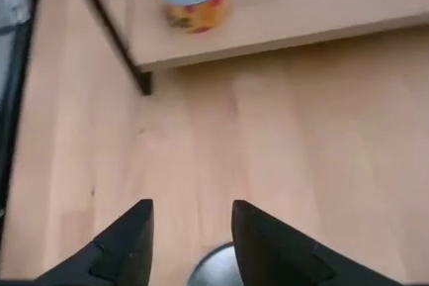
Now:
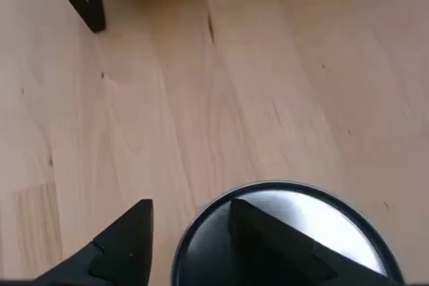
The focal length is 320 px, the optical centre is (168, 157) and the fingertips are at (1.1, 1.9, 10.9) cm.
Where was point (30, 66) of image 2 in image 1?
[87, 115]
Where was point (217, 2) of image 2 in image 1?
[241, 87]
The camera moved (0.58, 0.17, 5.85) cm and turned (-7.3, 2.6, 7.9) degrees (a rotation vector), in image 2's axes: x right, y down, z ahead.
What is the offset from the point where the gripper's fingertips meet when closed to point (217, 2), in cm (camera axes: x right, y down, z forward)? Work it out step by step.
In image 1: (241, 87)
Lens distortion: small
Corrected for the turn = (241, 87) rotated by (7.3, -2.6, -7.9) degrees = (215, 35)
Disparity in y = 35 - 2 = 33 px
Pixels from centre = 35 - 157 = -122 px
Depth = (focal length * move down - pixels from centre * move ahead) / disparity = (320 * 0.17 - (-122) * 5.85) / 33 = (54.4 - (-713.7)) / 33 = 768.1 / 33 = 23.3 cm
Right of the camera ~ 3.7 cm
Down from the camera ~ -11.4 cm
From the fingertips = (right, down, depth) - fingertips = (3.7, -11.4, 23.3) - (1.1, 1.9, 10.9) = (2.6, -13.3, 12.4) cm
Between the fingers? no
